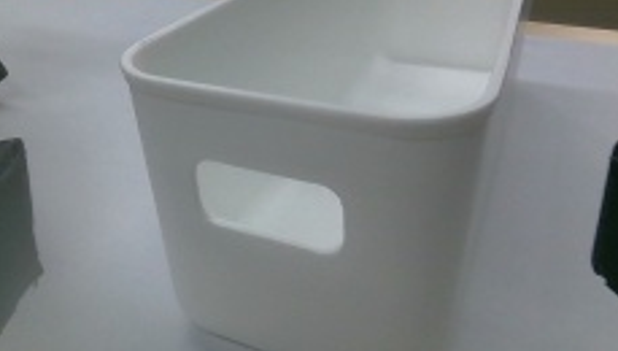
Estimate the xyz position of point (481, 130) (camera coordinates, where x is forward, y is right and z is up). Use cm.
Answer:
(13.0, 3.7, 1.0)

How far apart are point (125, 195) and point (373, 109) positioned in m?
0.150

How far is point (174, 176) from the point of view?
157mm

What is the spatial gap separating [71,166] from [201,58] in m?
0.137

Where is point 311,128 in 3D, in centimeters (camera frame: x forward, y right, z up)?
(13.1, 0.0, 1.1)

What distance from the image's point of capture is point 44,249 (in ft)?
0.771

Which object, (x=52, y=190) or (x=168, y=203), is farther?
(x=52, y=190)

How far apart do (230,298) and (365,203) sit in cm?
6.4

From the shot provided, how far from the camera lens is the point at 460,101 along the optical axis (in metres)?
0.349

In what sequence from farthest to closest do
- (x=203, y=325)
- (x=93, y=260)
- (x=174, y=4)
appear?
(x=174, y=4)
(x=93, y=260)
(x=203, y=325)

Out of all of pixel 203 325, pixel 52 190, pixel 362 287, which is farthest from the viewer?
pixel 52 190

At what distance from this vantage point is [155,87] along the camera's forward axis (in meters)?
0.142

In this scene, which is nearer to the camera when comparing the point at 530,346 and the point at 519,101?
the point at 530,346

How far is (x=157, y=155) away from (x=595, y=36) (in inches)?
17.51

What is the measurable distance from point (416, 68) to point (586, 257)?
0.181 m

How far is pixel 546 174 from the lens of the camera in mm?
290

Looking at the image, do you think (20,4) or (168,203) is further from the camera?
(20,4)

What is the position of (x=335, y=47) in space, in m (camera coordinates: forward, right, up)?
(0.312, 0.014, 0.069)

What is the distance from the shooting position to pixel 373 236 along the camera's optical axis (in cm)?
14.3

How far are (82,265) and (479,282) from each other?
0.152m

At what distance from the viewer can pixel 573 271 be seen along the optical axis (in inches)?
9.24

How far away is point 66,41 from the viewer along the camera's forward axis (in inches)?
17.47

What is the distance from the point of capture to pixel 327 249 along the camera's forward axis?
0.152 m
